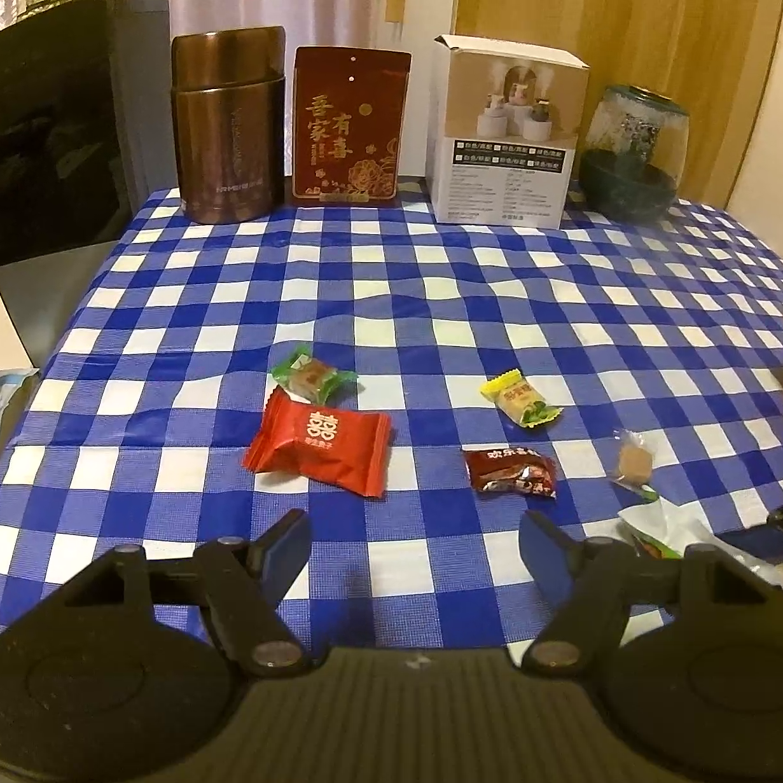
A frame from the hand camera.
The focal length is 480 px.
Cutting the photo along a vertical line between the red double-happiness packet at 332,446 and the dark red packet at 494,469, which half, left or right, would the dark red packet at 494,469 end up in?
right
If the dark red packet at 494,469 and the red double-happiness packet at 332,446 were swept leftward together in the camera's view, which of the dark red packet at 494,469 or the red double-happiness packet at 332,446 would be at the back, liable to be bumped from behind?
the dark red packet
